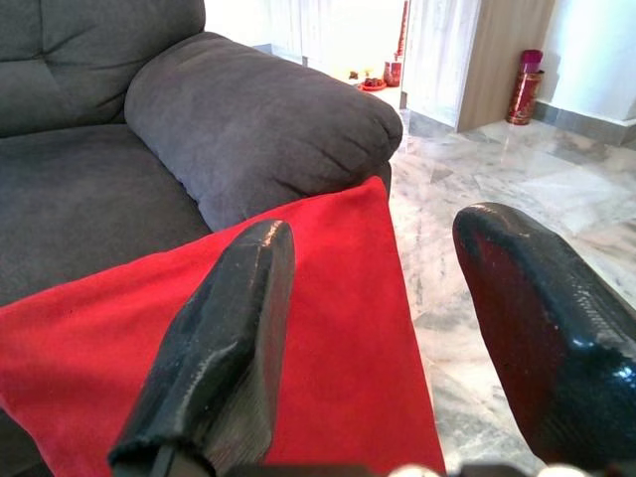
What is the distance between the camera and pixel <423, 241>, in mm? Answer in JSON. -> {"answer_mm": 1178}
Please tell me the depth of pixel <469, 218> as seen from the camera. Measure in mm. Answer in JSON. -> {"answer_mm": 92}
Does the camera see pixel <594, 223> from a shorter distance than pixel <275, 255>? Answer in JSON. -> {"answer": false}
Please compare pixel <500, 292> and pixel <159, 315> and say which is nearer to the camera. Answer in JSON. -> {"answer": "pixel <500, 292>"}
